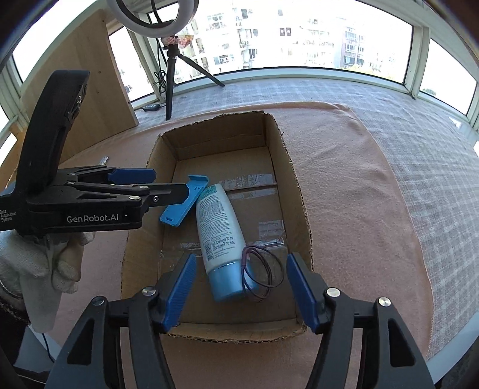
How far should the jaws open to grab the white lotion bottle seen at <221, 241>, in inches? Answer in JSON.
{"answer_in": 1.7}
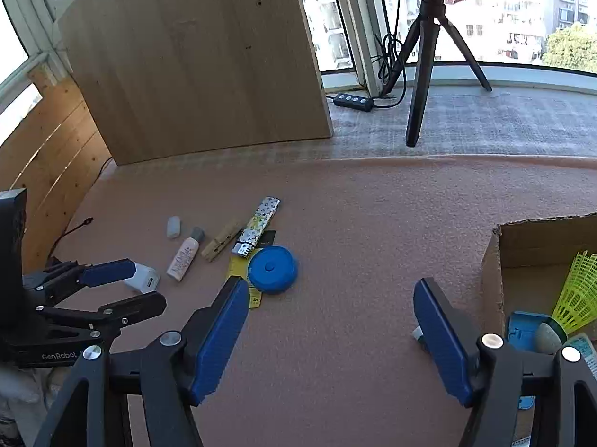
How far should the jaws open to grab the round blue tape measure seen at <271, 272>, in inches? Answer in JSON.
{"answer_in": 1.9}
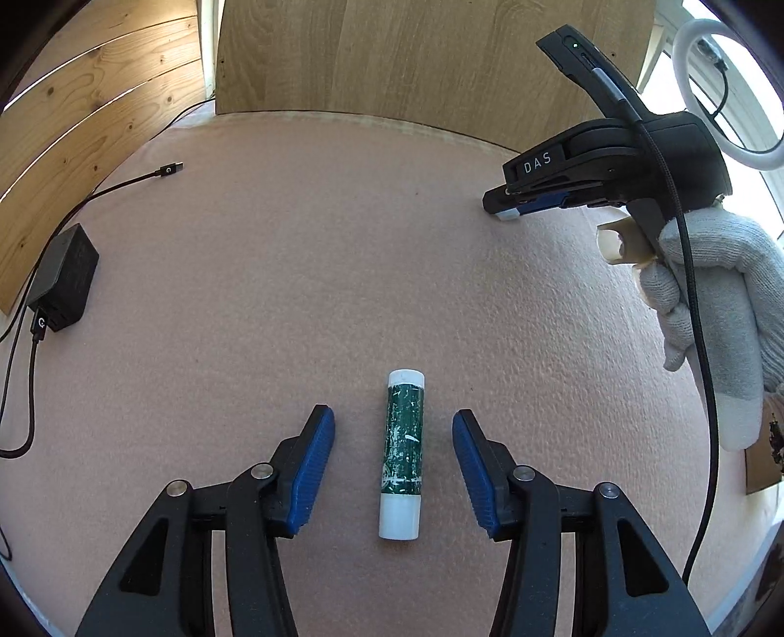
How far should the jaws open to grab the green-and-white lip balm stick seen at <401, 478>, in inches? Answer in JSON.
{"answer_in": 0.6}
